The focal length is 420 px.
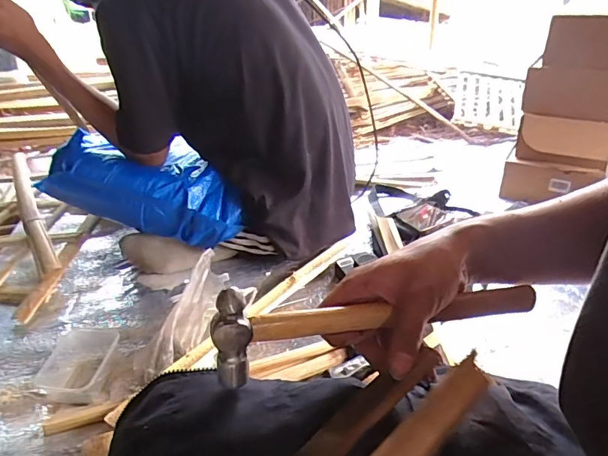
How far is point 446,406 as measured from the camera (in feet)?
0.86

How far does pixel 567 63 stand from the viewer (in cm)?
87.8

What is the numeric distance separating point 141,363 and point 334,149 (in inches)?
18.94

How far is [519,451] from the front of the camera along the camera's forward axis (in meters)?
0.28

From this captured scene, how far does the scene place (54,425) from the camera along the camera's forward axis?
52.7 centimetres

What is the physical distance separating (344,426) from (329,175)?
0.56m

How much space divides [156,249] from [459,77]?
4.483 feet

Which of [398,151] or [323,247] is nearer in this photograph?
[323,247]

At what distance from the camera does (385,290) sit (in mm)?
327

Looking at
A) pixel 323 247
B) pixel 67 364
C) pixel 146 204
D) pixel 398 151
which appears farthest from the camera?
pixel 398 151

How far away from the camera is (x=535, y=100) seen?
0.92 metres

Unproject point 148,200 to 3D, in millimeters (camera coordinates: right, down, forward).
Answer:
(-272, -48, 740)

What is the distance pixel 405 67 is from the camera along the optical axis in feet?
5.66

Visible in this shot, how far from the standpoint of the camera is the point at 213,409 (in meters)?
0.31

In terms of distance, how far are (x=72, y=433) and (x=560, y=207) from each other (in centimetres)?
60.2

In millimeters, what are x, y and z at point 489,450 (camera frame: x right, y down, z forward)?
(126, 151, 286)

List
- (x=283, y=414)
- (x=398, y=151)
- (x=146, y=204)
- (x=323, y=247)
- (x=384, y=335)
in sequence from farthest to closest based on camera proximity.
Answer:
(x=398, y=151) > (x=323, y=247) > (x=146, y=204) > (x=384, y=335) > (x=283, y=414)

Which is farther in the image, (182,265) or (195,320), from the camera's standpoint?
(182,265)

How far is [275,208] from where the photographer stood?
745mm

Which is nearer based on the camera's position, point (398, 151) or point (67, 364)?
point (67, 364)

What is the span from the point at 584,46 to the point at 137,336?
101.9 cm

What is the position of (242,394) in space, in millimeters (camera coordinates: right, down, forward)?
(-47, 127, 321)

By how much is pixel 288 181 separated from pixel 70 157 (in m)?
0.39
